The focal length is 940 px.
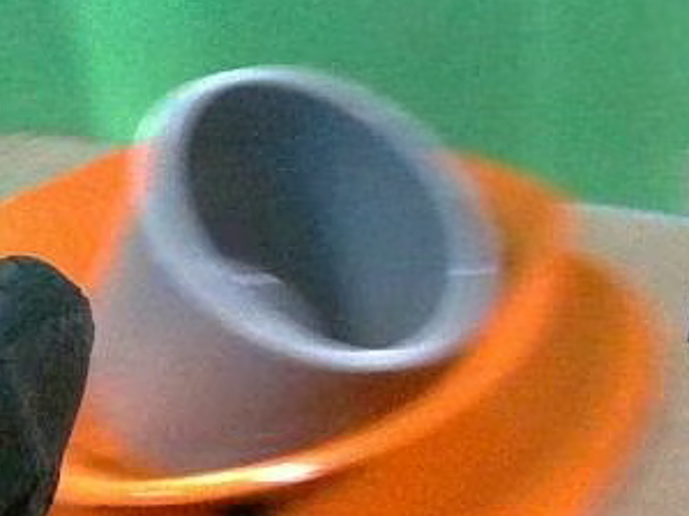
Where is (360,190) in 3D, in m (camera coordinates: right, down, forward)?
(0.004, -0.017, 0.236)

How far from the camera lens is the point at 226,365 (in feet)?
0.61

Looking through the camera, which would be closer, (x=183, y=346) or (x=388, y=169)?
(x=183, y=346)

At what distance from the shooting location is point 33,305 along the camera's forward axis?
8.6 cm

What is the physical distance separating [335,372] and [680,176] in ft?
0.72

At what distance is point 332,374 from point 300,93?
7.5 centimetres

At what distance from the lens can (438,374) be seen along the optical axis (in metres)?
0.20

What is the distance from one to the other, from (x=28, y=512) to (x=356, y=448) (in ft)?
0.35

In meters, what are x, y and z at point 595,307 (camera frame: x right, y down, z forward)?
(0.075, 0.015, 0.279)

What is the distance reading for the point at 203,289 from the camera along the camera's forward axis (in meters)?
0.18

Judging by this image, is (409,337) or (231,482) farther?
(409,337)

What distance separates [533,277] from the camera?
0.769ft

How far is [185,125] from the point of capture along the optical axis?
208 mm

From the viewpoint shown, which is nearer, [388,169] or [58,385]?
[58,385]

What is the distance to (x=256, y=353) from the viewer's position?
182 millimetres

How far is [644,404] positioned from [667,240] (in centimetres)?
12.3

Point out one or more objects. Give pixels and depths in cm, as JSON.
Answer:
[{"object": "grey cup", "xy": [289, 249], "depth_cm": 24.3}]

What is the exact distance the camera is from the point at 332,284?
24.2cm
